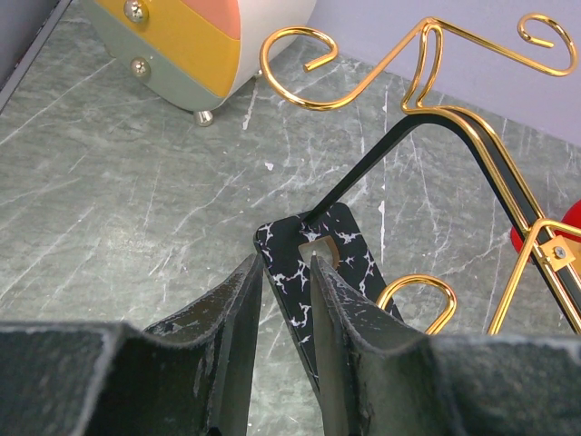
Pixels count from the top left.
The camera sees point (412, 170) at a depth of 22.6 inches.
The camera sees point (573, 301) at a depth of 7.5 inches.
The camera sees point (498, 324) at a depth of 7.0 inches.
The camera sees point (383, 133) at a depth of 23.1 inches.
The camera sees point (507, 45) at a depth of 22.4 inches.
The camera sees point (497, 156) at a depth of 8.4 inches.
